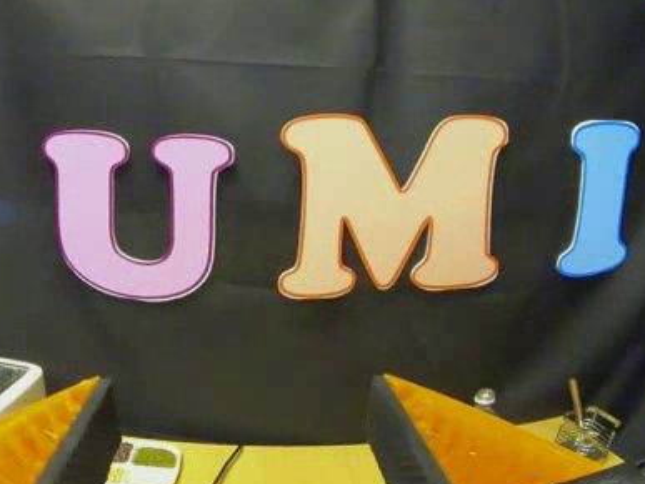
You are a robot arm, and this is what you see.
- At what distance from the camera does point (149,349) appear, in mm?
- 813 millimeters.
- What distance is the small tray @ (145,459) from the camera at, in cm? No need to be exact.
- 75 centimeters.
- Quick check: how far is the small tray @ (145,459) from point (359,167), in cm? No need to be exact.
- 61 centimeters.
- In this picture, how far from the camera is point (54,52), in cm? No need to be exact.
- 72 centimeters.
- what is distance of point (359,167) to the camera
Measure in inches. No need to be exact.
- 29 inches.
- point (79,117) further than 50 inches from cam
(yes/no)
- No.
